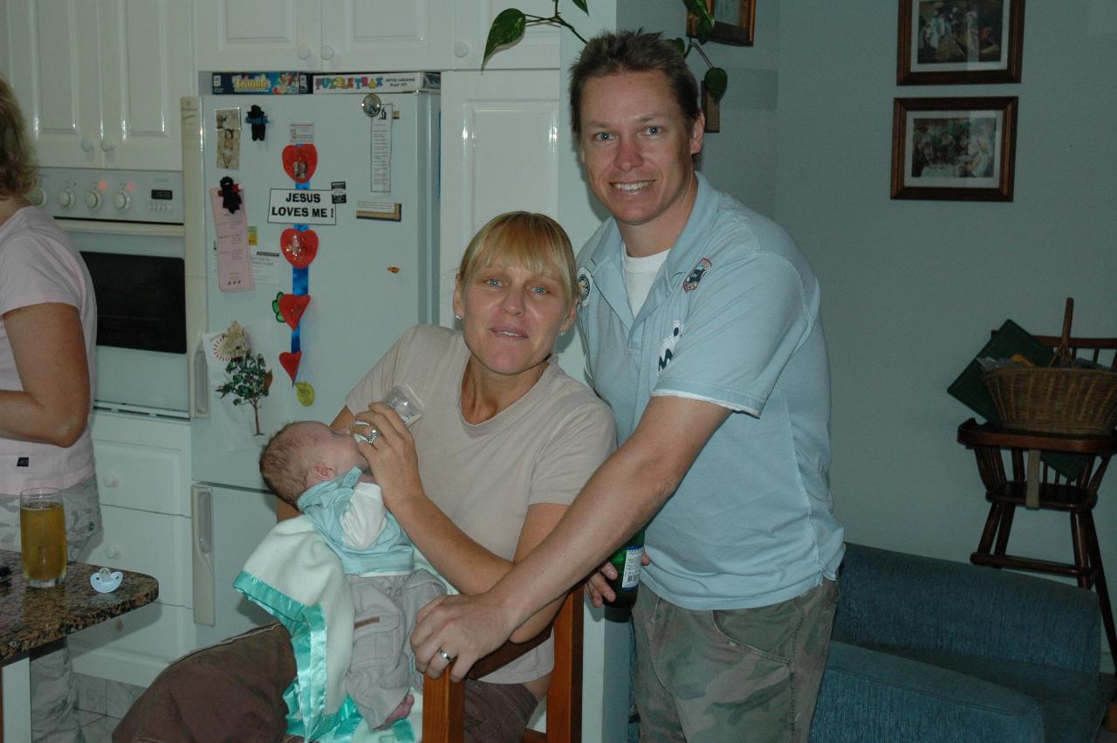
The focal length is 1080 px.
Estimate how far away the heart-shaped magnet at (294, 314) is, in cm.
309.6
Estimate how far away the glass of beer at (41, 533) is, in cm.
165.2
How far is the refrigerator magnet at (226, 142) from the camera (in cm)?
314.5
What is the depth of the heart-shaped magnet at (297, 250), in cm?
307.6
